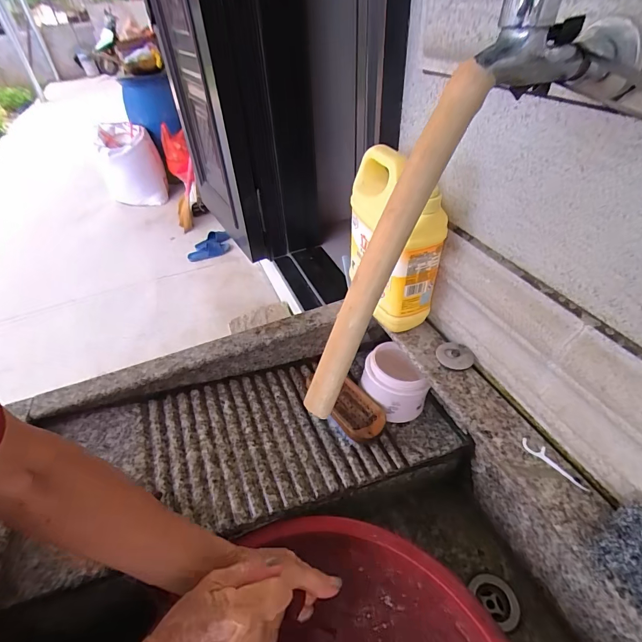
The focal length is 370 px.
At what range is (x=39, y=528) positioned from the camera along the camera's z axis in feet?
0.928

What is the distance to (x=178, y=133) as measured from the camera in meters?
2.493

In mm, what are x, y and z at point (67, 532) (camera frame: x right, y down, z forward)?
(-204, 170, 286)

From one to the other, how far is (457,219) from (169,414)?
18.16 inches

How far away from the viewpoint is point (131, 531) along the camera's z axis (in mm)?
300

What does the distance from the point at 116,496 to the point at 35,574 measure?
162 mm

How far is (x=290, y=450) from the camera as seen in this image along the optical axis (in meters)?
0.497

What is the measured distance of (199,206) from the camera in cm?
244.9

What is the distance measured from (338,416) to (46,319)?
1.782 metres

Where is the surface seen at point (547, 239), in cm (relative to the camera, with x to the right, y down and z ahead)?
(20.6, -7.5, 35.5)

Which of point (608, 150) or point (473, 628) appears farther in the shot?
point (473, 628)

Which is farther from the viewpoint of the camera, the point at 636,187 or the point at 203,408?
the point at 203,408

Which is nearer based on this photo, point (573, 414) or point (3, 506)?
point (3, 506)

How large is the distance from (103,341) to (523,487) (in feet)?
5.624

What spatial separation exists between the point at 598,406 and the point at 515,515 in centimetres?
22.4

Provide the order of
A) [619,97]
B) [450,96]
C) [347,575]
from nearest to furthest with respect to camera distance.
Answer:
[450,96], [619,97], [347,575]

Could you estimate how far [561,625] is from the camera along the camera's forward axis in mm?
463

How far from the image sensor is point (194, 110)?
153.5 centimetres

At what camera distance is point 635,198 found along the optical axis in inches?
11.07

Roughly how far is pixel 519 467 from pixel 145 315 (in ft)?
5.548

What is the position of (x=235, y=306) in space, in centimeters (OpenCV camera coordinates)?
(-38.5, -6.3, 163.1)

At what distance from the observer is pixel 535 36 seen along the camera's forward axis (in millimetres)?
211

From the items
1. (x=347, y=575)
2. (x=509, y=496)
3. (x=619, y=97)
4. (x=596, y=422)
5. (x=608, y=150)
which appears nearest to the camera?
(x=619, y=97)
